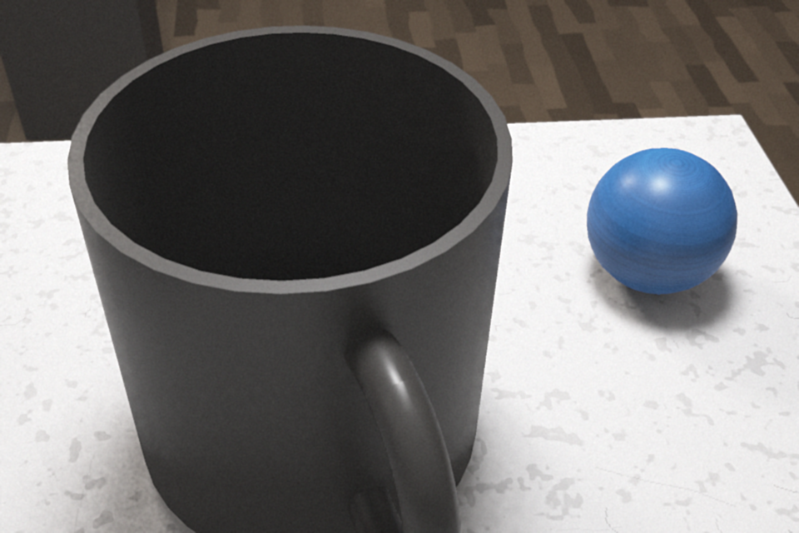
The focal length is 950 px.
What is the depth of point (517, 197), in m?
0.318
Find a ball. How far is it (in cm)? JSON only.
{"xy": [662, 221], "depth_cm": 25.8}
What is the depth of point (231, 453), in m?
0.192
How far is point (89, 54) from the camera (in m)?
1.644
